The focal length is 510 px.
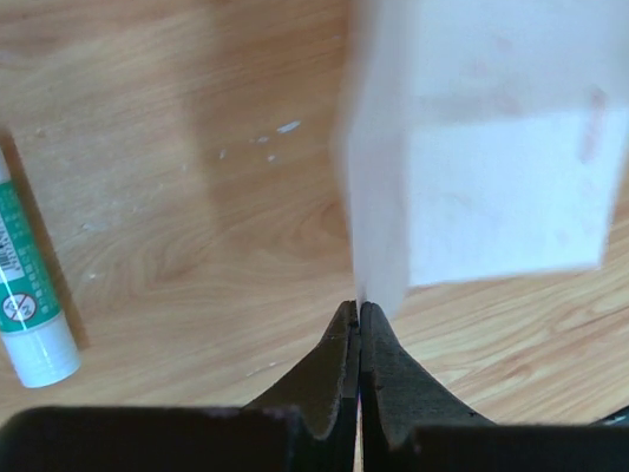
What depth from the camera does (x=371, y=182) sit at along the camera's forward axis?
0.210 m

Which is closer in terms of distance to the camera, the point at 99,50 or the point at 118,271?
the point at 99,50

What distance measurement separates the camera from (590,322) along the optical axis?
258 millimetres

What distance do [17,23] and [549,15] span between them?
0.644ft

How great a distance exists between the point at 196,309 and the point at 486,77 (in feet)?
0.498

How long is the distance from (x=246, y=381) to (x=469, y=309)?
0.108 m

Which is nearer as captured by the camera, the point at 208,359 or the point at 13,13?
the point at 13,13

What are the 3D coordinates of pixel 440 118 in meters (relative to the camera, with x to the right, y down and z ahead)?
(0.052, -0.048, 0.208)

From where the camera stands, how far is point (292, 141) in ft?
0.652

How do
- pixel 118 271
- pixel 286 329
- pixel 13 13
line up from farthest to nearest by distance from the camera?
pixel 286 329, pixel 118 271, pixel 13 13

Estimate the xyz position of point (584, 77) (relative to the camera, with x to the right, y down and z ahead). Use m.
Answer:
(0.120, -0.070, 0.216)

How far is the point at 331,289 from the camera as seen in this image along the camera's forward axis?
219mm

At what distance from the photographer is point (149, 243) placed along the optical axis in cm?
19.7

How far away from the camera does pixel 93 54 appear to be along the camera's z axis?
6.98 inches

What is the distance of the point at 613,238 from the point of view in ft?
0.809

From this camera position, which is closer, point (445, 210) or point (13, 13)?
point (13, 13)

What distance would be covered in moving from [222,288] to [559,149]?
0.526 ft

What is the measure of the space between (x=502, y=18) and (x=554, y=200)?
0.277 feet

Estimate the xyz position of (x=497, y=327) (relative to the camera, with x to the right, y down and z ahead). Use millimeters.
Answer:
(91, 45, 245)

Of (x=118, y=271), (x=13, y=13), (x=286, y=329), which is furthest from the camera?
(x=286, y=329)

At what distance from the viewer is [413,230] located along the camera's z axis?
8.63 inches

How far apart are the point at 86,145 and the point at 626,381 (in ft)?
0.979

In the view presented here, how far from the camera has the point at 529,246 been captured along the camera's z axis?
0.767 ft
